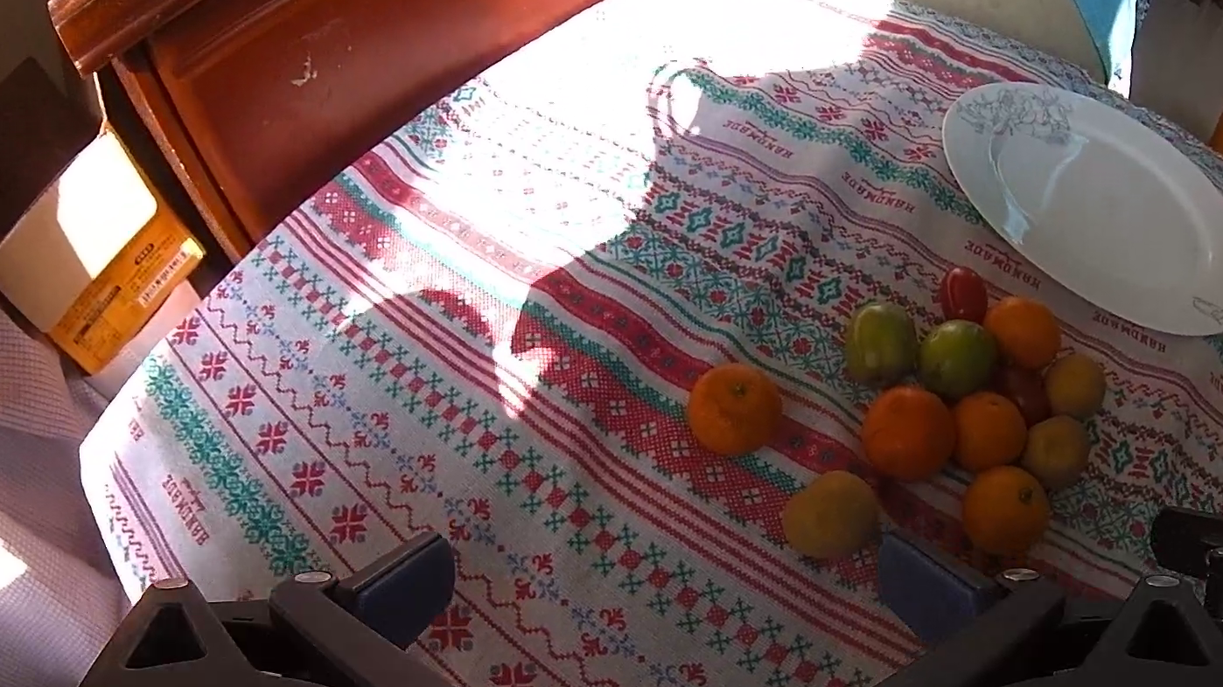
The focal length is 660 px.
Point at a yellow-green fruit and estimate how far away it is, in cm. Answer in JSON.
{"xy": [834, 516], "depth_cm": 19.2}
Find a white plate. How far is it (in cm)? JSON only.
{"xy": [1106, 208], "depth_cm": 29.1}
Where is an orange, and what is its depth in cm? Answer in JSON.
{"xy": [907, 429], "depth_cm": 20.5}
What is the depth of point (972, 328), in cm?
22.4
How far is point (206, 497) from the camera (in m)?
0.210
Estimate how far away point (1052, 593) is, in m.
0.084
